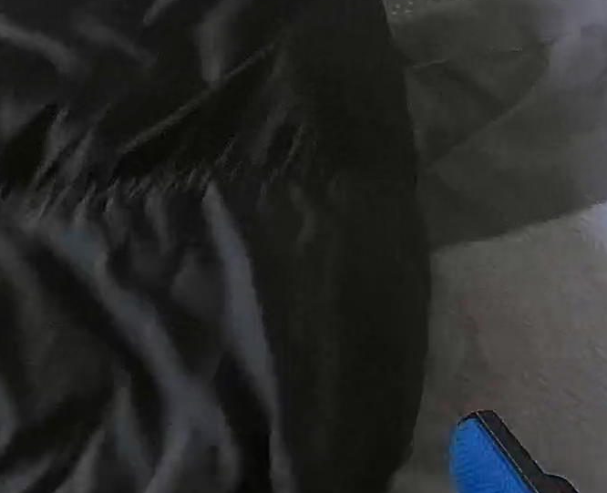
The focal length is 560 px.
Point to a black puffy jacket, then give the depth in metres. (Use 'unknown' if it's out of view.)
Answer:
56,267, 0.140 metres
